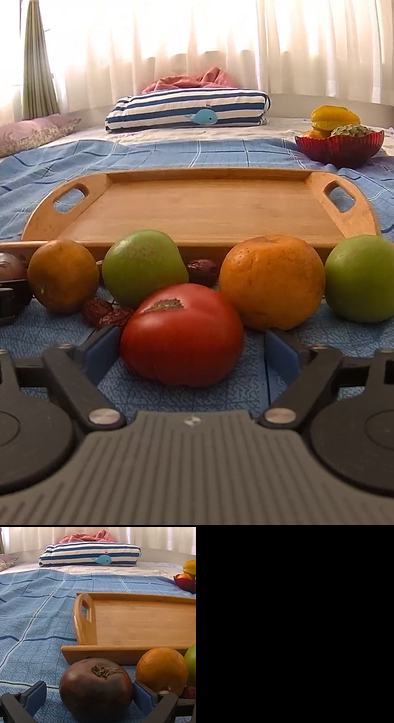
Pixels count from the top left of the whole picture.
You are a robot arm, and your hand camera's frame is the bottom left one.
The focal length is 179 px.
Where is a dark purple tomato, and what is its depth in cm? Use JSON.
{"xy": [95, 689], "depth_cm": 12.9}
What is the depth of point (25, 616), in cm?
33.6
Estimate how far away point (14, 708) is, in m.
0.078
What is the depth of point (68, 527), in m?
1.477
